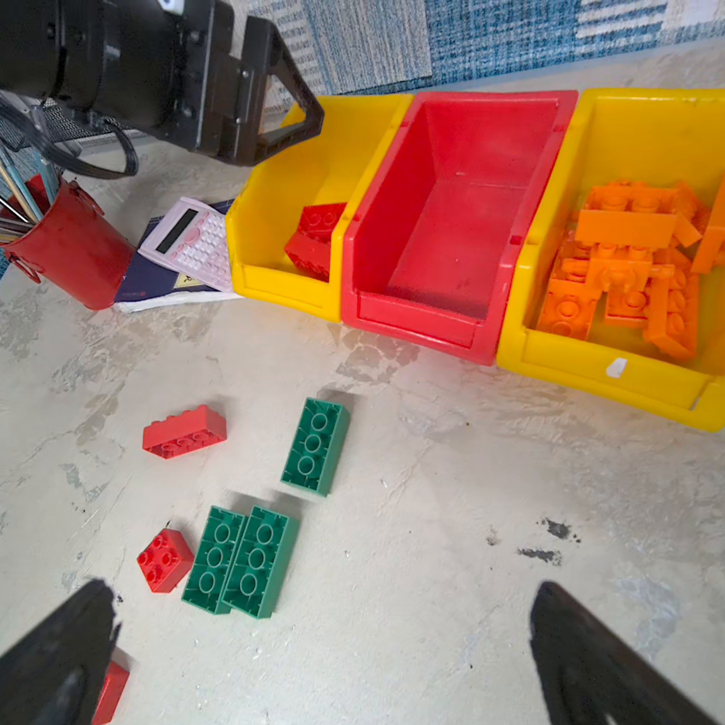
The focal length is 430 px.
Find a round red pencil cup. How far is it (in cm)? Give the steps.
Location: (74, 250)
Endpoints: (51, 281), (92, 198)
Size in the image = √((92 - 51)² + (281 - 198)²) = 93 px
Real size ≈ 9.5 cm
Distance = focal length · real size / size in the image = 430 · 9.5 / 93 = 43.9 cm
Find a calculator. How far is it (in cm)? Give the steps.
Location: (187, 240)
Endpoints: (184, 273), (212, 208)
Size in the image = √((212 - 184)² + (273 - 208)²) = 71 px
Real size ≈ 7.9 cm
Distance = focal length · real size / size in the image = 430 · 7.9 / 71 = 47.8 cm
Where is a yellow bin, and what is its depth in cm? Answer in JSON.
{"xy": [659, 137], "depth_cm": 27.9}
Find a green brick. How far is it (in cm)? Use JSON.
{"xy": [318, 443], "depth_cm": 32.7}
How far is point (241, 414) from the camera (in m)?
0.380
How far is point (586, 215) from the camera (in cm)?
25.5
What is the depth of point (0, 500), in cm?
44.7
